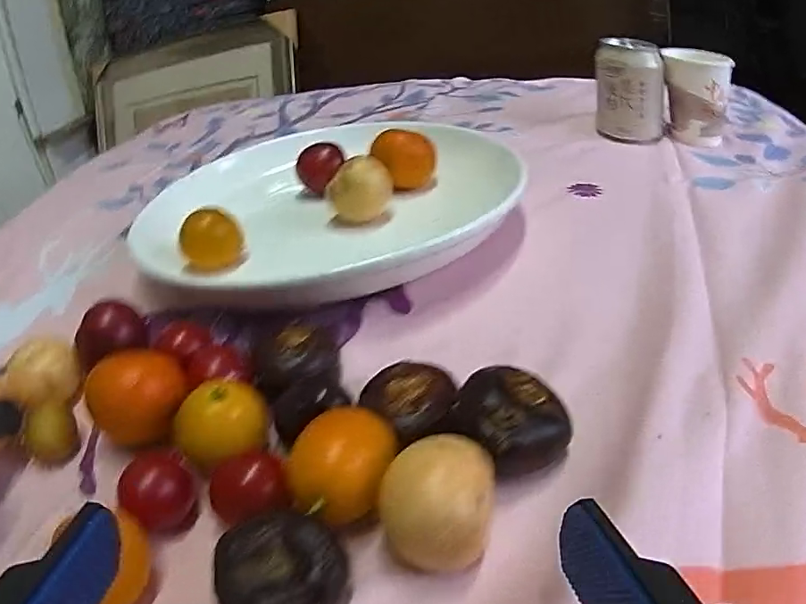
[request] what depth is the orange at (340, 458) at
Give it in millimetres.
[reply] 168
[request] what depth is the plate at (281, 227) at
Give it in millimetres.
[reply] 363
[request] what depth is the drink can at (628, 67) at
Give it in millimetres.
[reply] 379
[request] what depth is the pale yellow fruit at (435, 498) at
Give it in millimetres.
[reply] 151
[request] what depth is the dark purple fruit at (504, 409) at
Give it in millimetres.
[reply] 179
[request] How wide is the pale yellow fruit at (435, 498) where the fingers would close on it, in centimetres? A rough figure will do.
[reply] 3
